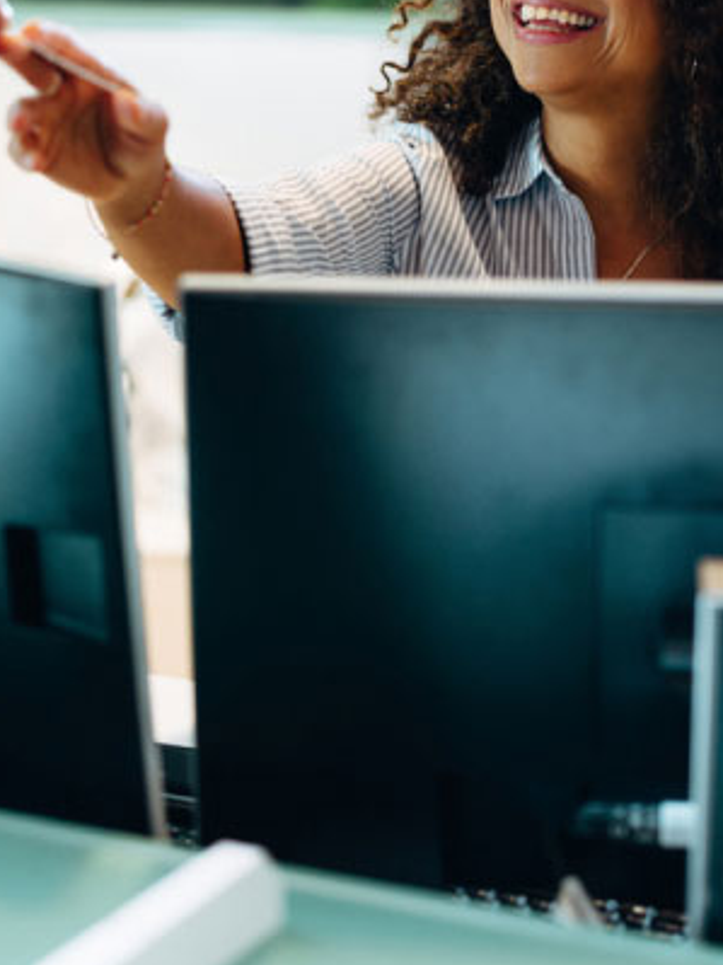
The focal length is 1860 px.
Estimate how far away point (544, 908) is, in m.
1.380
